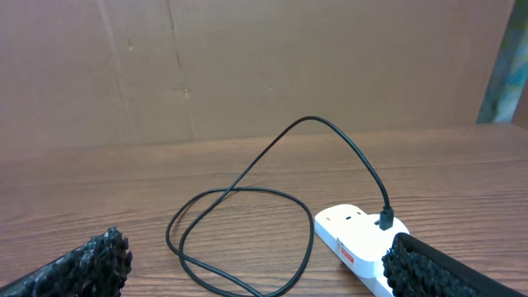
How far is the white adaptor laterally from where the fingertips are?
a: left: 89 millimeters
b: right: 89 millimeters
b
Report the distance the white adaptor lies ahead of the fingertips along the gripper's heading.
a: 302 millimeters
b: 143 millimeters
b
